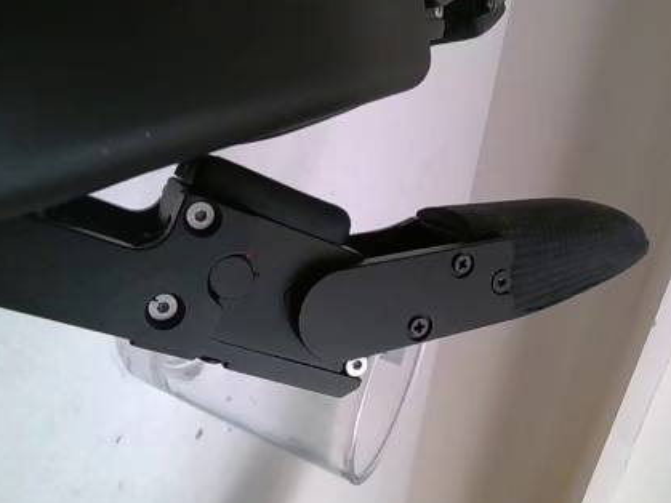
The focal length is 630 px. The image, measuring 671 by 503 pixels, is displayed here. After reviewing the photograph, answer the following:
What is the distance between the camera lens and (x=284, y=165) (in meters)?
0.298

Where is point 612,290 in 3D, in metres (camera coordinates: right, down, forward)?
(0.267, 0.038, 0.594)

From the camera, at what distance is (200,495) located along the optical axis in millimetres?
318

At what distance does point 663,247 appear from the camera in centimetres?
53.7

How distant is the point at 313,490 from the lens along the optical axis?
0.435 metres

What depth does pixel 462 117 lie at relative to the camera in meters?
0.521

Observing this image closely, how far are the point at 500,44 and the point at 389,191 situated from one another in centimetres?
23.4

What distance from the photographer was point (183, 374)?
0.270 meters

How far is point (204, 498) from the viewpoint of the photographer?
0.321m

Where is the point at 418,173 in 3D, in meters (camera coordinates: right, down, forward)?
(0.062, -0.058, 0.463)

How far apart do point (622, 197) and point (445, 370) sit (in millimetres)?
265

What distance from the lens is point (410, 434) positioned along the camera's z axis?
27.14 inches

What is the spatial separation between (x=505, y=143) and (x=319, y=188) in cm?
32.0

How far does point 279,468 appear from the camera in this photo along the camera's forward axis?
37.7 centimetres

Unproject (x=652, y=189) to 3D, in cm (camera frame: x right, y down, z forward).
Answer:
(28.7, -5.5, 54.8)
